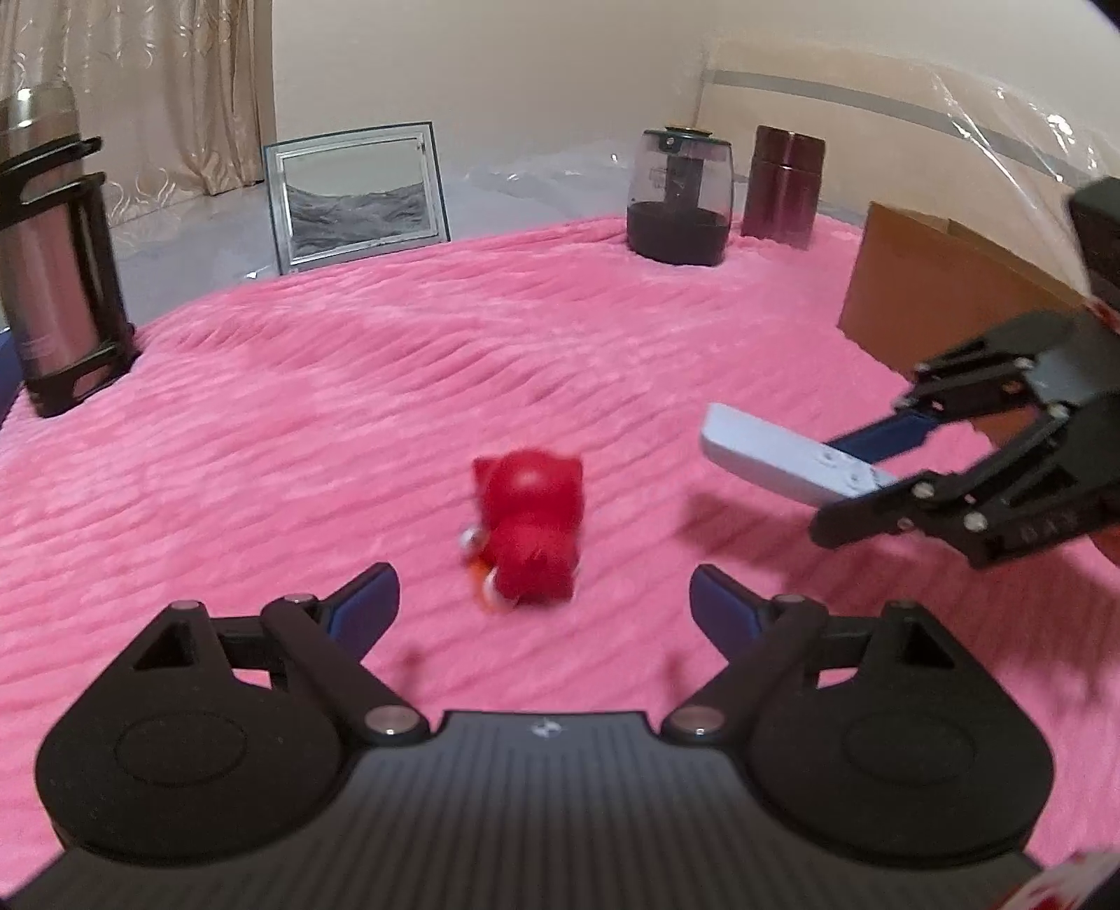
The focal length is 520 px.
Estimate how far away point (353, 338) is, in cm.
34.5
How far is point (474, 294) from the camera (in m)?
0.42
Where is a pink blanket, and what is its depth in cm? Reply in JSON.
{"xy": [293, 434], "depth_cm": 27.7}
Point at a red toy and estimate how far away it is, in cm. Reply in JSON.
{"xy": [530, 491], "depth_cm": 20.8}
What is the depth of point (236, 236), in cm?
68.2
